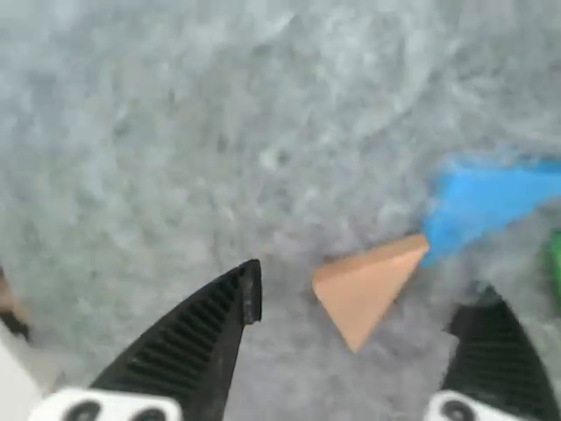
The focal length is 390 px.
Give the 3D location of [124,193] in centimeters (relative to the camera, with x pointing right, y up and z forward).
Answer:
(-5.2, 0.6, 12.5)

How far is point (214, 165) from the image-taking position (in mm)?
116

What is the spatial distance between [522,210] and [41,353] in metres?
0.190

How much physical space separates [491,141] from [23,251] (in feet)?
0.514

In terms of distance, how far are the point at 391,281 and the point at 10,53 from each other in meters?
0.126

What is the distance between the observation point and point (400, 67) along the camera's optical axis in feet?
0.317

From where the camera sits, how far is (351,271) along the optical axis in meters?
0.119

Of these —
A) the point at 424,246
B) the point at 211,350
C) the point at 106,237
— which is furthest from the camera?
the point at 106,237

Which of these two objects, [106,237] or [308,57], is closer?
[308,57]

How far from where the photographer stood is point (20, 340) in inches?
6.57

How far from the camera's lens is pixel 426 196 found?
11.2cm

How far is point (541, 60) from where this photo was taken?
92mm

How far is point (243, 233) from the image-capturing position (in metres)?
0.126

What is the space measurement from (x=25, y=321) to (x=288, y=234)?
0.119 m

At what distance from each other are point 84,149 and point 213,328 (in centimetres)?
6.7

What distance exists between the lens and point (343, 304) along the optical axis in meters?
0.125

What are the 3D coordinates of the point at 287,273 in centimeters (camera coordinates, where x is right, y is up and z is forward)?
(0.0, -2.1, 13.1)

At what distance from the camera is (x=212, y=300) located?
10.6 cm

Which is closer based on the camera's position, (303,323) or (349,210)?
(349,210)

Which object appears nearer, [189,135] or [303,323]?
[189,135]

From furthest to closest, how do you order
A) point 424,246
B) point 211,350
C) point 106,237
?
point 106,237
point 424,246
point 211,350

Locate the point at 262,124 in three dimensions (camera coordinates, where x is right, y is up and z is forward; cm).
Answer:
(-0.7, 2.4, 10.8)

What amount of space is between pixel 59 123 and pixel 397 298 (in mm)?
117
